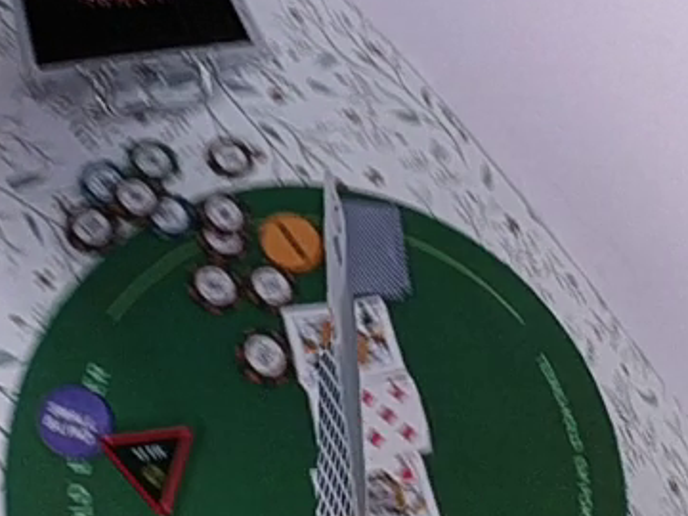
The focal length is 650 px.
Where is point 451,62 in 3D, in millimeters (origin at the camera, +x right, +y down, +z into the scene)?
(110, -199, 638)

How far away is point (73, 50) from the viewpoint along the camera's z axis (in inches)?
19.35

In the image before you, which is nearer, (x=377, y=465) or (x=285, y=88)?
(x=377, y=465)

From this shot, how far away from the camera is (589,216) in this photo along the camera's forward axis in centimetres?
58.7

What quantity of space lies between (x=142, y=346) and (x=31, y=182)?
15.4 centimetres

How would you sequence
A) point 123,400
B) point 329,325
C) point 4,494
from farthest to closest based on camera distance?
point 329,325
point 123,400
point 4,494

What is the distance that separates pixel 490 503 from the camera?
45.7cm

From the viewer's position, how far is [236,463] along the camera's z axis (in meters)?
0.41

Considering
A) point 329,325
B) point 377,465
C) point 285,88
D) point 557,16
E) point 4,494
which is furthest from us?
point 285,88

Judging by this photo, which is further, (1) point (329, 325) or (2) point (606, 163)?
(2) point (606, 163)

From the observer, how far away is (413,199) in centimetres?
58.1

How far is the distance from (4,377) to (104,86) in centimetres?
24.7

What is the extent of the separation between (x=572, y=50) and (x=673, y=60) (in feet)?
0.32

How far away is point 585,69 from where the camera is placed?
0.53m

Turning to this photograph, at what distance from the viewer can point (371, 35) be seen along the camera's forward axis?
0.68 meters

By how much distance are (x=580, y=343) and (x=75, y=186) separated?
0.45m

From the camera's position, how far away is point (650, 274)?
1.834 ft

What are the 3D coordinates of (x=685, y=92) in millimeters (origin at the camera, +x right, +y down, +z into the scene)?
(277, -131, 467)

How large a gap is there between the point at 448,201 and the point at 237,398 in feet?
0.91

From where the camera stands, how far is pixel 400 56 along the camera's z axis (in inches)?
26.73

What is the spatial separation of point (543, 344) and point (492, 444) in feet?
0.37

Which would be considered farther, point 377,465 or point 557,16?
point 557,16

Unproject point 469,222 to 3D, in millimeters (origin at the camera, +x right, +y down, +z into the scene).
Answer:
(115, -32, 593)
